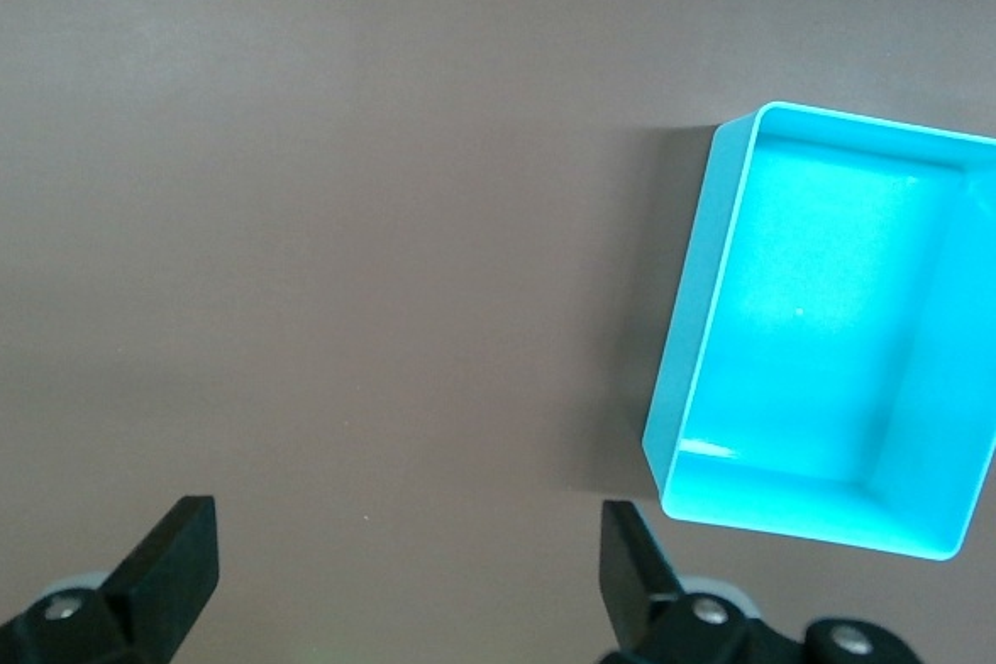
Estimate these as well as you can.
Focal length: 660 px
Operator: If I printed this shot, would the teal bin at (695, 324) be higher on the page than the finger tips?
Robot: Yes
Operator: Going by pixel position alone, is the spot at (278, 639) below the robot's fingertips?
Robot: Yes
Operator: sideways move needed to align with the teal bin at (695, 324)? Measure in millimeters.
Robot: 194 to the right
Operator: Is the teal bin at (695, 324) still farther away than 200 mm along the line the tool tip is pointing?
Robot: Yes
